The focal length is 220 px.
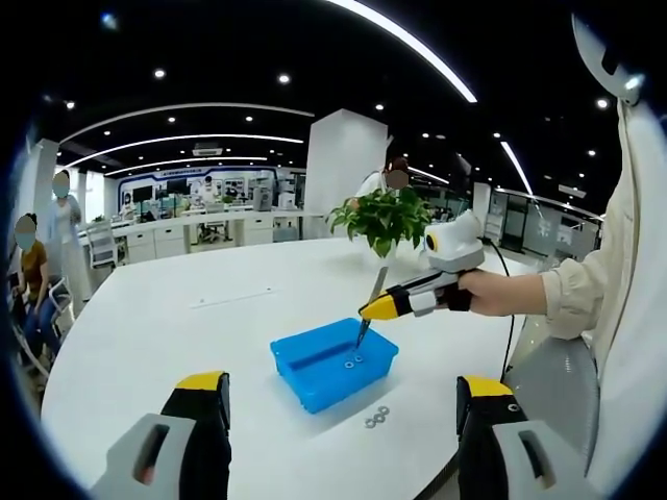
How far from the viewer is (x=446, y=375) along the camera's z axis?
1.060ft

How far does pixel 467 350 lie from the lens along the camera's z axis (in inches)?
15.24

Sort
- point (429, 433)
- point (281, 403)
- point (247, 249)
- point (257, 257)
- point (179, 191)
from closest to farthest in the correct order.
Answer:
point (429, 433), point (281, 403), point (257, 257), point (247, 249), point (179, 191)

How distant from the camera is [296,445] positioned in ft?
0.64

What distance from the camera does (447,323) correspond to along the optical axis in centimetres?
49.2

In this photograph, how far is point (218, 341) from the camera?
0.36 metres

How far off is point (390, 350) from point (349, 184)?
3.18m

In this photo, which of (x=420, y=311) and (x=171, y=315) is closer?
(x=420, y=311)

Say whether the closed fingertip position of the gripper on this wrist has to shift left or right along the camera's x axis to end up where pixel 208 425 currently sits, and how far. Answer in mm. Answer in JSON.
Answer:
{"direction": "left", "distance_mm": 53}

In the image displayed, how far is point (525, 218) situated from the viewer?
4.19m

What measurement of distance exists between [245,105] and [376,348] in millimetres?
4038

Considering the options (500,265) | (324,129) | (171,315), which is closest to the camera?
(171,315)

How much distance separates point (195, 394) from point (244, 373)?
0.28 m

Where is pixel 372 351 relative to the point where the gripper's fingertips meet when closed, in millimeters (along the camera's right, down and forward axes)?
(43, 84, 248)

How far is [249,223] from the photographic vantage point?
2536 mm

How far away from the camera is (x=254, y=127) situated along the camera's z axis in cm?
384.4

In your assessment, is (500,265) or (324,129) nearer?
(500,265)

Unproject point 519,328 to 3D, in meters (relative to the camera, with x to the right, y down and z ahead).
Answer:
(0.479, 0.163, 0.452)

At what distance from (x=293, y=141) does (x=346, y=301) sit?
218.58 inches

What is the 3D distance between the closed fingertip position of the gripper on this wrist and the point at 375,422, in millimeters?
194

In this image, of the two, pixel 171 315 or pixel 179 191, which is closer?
pixel 171 315

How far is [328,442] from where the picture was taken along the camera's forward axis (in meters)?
0.21

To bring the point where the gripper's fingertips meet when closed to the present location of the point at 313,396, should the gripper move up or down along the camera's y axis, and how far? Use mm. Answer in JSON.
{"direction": "down", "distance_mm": 92}

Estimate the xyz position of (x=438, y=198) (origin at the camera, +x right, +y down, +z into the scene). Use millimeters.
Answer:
(2280, -1767, 4903)

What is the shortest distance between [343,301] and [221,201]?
16.939 ft

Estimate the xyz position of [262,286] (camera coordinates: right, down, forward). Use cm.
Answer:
(-24.9, 5.1, 61.9)

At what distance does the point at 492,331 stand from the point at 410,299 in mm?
370
